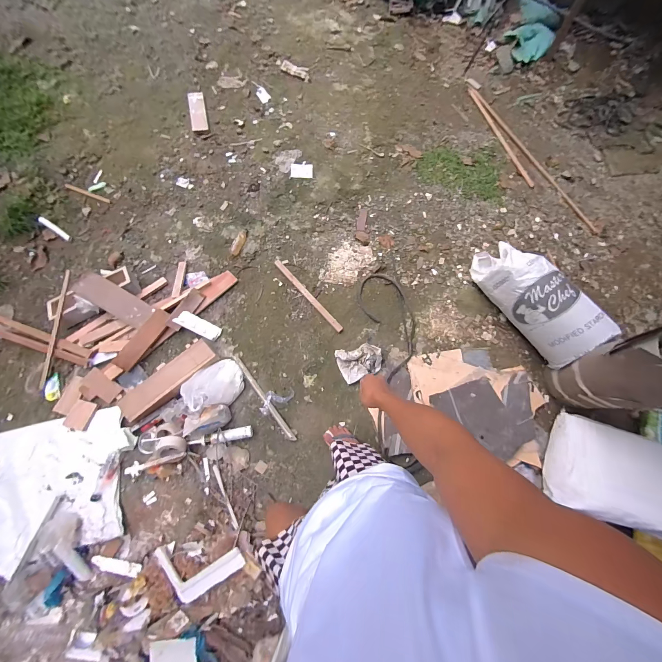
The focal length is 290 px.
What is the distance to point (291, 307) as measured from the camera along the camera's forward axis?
1658mm

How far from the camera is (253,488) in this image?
4.249ft

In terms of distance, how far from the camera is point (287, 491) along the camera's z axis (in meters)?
1.31

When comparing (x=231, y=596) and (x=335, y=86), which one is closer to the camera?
(x=231, y=596)

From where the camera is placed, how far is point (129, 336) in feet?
5.07

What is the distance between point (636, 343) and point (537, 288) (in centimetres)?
43.3

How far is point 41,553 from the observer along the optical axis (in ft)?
4.15

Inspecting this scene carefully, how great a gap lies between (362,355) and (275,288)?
65.1cm

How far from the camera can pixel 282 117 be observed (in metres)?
2.13

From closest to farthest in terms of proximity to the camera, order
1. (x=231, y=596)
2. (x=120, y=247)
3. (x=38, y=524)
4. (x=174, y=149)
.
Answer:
1. (x=231, y=596)
2. (x=38, y=524)
3. (x=120, y=247)
4. (x=174, y=149)

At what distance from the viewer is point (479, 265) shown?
174.1cm

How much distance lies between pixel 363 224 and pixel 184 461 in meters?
1.65

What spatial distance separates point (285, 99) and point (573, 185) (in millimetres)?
2167

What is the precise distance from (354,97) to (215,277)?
5.758 feet

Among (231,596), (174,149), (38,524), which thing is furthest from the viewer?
(174,149)

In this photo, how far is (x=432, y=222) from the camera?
1.90 metres

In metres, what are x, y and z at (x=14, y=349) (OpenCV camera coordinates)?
(-1.827, 0.107, 1.671)

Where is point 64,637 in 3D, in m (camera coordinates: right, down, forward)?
(-1.201, 1.382, 1.304)

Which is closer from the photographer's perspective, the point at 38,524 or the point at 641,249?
the point at 38,524

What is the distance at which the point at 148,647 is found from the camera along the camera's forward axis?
1.24m

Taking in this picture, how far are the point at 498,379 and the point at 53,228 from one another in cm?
285.3

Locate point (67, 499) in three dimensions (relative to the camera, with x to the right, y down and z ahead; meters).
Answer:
(-1.234, 0.789, 1.352)

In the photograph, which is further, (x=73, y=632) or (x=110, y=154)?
(x=110, y=154)
